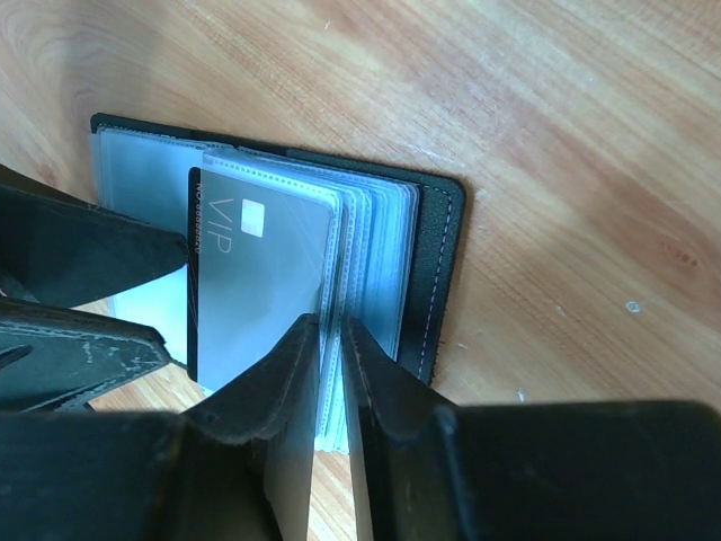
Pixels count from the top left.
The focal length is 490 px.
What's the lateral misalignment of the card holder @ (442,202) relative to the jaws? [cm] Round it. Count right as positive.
3
